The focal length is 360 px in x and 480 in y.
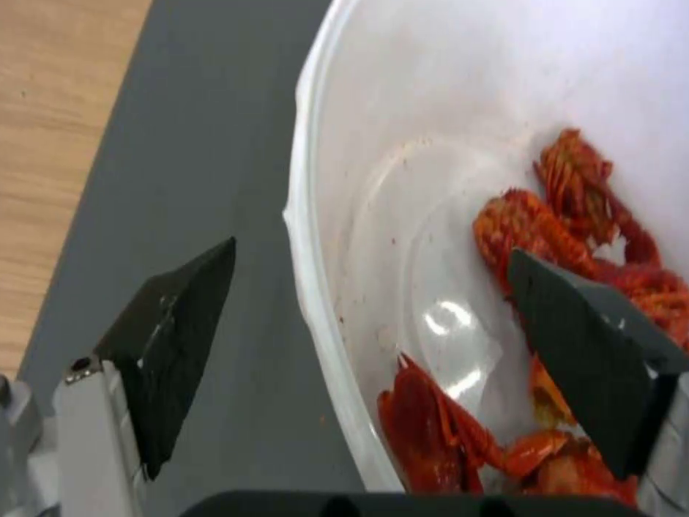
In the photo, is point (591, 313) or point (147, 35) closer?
point (591, 313)

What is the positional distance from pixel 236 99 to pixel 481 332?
0.581ft

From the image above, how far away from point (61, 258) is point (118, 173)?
44mm

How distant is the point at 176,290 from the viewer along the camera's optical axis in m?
0.095

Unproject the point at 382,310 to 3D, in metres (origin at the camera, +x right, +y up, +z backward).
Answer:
(0.020, -0.020, -0.184)

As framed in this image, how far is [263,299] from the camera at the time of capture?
0.599 feet

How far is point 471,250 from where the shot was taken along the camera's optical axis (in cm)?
20.3

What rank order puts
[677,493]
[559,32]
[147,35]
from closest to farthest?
[677,493] → [559,32] → [147,35]

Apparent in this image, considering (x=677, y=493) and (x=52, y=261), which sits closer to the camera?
(x=677, y=493)

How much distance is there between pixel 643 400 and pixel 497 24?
0.513ft

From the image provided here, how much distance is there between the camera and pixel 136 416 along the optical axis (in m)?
0.078

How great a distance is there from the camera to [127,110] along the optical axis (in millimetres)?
211

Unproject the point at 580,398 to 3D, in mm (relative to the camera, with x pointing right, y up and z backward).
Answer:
(61, -27, -91)

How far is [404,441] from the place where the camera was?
6.16 inches

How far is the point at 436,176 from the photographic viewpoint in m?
0.209

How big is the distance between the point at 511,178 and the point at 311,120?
144 mm

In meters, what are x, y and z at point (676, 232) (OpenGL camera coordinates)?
(0.175, 0.010, -0.186)

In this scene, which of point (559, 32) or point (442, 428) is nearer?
point (442, 428)

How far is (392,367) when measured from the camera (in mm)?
178

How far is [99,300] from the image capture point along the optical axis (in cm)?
17.3

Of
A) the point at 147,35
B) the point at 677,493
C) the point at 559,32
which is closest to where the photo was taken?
the point at 677,493

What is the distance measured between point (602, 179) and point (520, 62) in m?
0.067

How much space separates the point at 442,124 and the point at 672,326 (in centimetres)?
13.5
